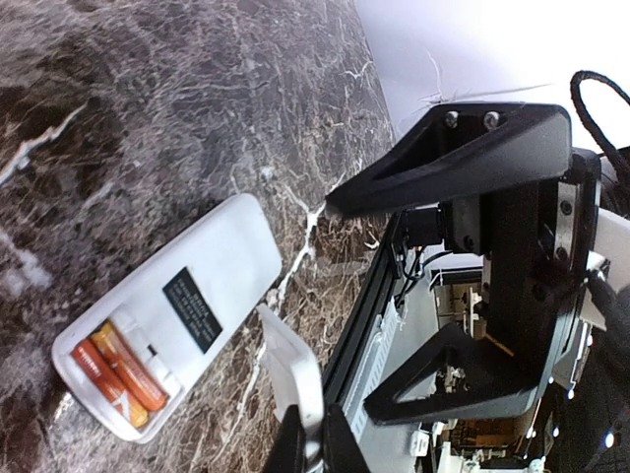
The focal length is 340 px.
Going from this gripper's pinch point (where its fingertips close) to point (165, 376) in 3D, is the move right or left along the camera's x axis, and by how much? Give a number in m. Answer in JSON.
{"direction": "left", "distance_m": 0.060}

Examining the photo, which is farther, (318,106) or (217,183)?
(318,106)

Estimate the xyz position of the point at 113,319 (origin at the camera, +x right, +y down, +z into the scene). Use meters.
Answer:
(-0.069, 0.029, 0.106)

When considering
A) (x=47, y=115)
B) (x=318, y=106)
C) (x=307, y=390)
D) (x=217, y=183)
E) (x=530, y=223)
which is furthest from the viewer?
(x=318, y=106)

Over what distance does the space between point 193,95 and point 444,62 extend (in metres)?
0.567

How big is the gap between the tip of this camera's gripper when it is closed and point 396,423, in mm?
56

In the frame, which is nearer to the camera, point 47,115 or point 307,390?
point 307,390

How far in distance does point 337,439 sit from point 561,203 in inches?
4.63

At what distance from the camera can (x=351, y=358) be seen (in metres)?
0.335

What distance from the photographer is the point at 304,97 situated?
0.289 m

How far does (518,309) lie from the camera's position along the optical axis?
131 mm

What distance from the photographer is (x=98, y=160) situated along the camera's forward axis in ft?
0.389

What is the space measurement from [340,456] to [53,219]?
0.120 metres

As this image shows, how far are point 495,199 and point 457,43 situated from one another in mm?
562

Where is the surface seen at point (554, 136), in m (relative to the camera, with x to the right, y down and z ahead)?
(0.075, -0.031, 0.080)

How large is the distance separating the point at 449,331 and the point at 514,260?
2.31 inches

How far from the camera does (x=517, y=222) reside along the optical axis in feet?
0.411

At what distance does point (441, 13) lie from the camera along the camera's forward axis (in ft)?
1.644

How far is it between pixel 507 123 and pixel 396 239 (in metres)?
0.405

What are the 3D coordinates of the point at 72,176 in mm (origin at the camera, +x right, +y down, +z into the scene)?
(-91, -24, 108)

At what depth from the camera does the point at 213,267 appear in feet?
0.494

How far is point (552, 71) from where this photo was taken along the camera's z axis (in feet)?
1.573

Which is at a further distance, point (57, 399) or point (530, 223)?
point (530, 223)

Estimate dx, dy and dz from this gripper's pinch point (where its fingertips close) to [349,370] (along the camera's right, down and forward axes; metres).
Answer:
(0.041, 0.080, 0.231)

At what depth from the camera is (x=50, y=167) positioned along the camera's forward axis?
99mm

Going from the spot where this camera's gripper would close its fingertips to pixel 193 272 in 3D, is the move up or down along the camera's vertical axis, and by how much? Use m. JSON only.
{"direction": "up", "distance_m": 0.039}

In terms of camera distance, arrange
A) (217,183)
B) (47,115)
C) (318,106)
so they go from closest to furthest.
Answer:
(47,115) → (217,183) → (318,106)
